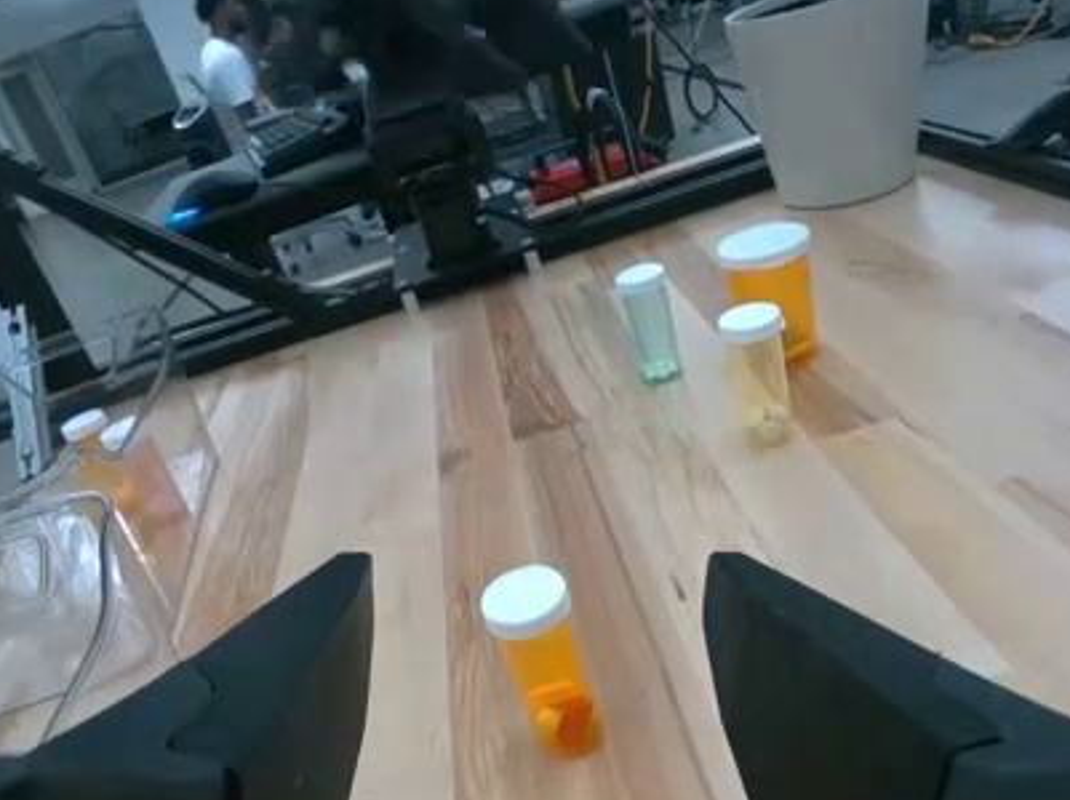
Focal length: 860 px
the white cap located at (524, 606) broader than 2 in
No.
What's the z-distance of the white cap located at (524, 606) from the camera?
27.8 cm.
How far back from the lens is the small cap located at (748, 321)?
43.8 cm.
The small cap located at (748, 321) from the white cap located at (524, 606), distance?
23.5 cm.
